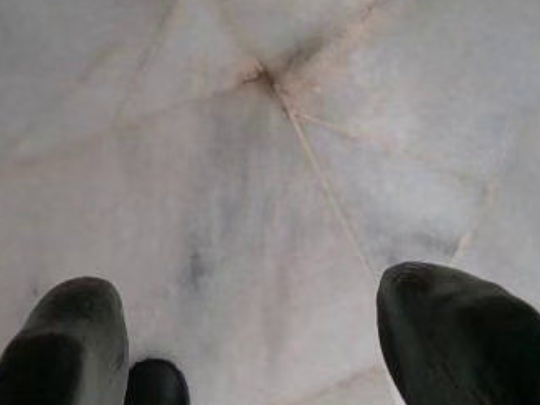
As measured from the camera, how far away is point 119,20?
677 millimetres

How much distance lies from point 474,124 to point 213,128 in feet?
0.875

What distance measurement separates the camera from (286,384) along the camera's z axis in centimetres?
63.4

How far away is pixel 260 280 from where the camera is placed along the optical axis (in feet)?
2.123

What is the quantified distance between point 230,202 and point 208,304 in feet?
0.336

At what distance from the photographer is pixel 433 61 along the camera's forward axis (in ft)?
2.366

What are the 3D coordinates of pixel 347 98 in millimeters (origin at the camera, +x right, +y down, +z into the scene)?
(77, -105, 698)

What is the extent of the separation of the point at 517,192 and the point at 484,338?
66.8 cm

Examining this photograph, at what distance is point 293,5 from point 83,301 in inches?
26.13

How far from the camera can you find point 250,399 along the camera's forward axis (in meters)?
0.626

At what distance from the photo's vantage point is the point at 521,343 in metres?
0.072

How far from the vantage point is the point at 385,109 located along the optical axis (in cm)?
70.2

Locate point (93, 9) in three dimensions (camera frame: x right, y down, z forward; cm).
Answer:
(-18.2, -19.9, 67.5)

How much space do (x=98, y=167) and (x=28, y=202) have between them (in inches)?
2.98

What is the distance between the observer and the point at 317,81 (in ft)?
2.288

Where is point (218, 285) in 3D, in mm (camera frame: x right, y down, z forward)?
(-50, 80, 640)

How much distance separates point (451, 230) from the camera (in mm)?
684
